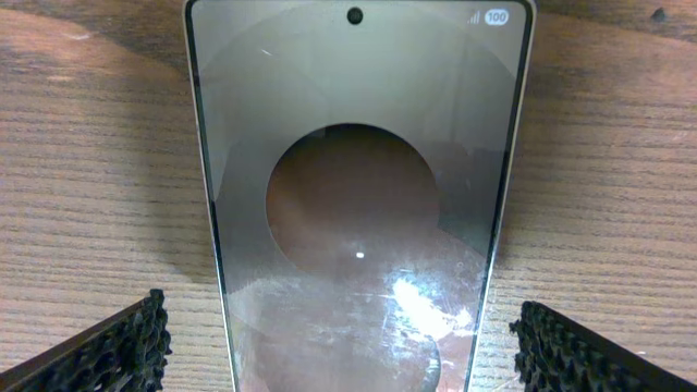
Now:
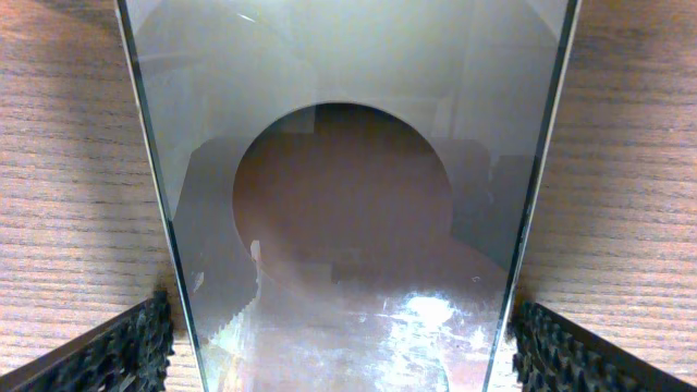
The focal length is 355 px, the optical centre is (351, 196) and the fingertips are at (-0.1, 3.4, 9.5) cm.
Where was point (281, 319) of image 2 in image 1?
[300, 299]
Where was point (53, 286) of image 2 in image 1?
[109, 273]
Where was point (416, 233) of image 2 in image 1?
[410, 226]
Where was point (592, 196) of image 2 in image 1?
[553, 198]
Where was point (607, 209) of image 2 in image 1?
[566, 210]
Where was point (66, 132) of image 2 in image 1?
[134, 145]
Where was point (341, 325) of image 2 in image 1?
[349, 304]
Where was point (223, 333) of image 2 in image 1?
[251, 312]
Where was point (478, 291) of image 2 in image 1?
[462, 275]
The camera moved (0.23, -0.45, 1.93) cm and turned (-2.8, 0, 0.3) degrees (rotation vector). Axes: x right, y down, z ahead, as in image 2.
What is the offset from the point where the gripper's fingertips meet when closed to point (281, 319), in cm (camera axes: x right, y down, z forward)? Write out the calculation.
Same point in image 1: (300, 299)
Lens distortion: small
Corrected for the turn = (300, 299) rotated by (2.8, 0, -0.3) degrees = (301, 281)
Disparity in y = 281 − 319 = -38 px
Pixels from centre = 281 − 196 = 85 px
Depth = (focal length × move down − pixels from centre × move ahead) / disparity = (355 × (-0.45) − 85 × 1.93) / (-38) = (-159.75 − 164.05) / (-38) = -323.8 / (-38) = 8.5 cm
Right of the camera = (x − centre x) × depth / focal length = (281 − 351) × 8.5 / 355 = -1.7 cm
Down from the camera = (y − centre y) × depth / focal length = (319 − 196) × 8.5 / 355 = 2.9 cm
Offset = (right, down, depth) − fingertips = (-1.7, 2.9, 8.5) − (-0.1, 3.4, 9.5) = (-1.6, -0.5, -1.0) cm
If I closed now, would that point be between the fingertips? yes
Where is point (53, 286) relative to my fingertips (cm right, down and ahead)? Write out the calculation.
Same point in image 1: (109, 273)
Lens distortion: small
Corrected for the turn = (109, 273) rotated by (2.8, 0, -0.3) degrees = (112, 256)
Disparity in x = 112 − 53 = 59 px
Pixels from centre = 112 − 351 = -239 px
Depth = (focal length × move right − pixels from centre × move ahead) / disparity = (355 × 0.23 − (-239) × 1.93) / 59 = (81.65 − (-461.27)) / 59 = 542.92 / 59 = 9.2 cm
Right of the camera = (x − centre x) × depth / focal length = (53 − 351) × 9.2 / 355 = -7.7 cm
Down from the camera = (y − centre y) × depth / focal length = (286 − 196) × 9.2 / 355 = 2.3 cm
Offset = (right, down, depth) − fingertips = (-7.7, 2.3, 9.2) − (-0.1, 3.4, 9.5) = (-7.6, -1.1, -0.3) cm
If I closed now, would that point be between the fingertips? no
